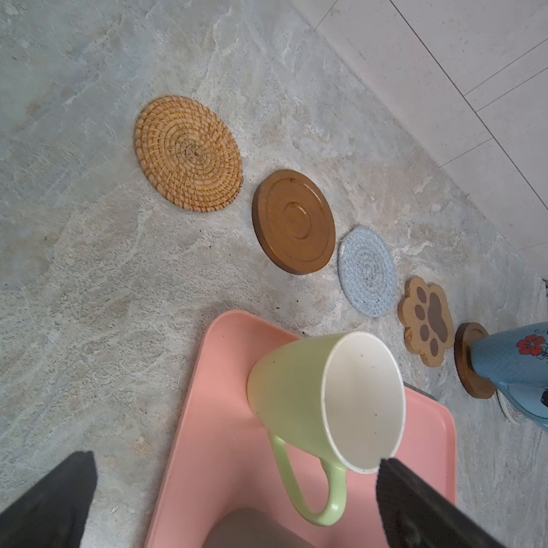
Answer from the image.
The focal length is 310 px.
Moving straight along its axis, the tool tip reaches the level of the green cup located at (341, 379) after 0.132 meters.
From the end effector fingertips to the beige crochet coaster located at (186, 145) it is 0.266 meters.
The approach-axis offset between the TCP and the dark wooden coaster located at (292, 219) is 0.271 meters.
In the photo, the dark wooden coaster located at (292, 219) is found to the right of the gripper.
In the wrist camera image, the vertical offset of the dark wooden coaster located at (292, 219) from the gripper's pointing line is 0.002 meters up.
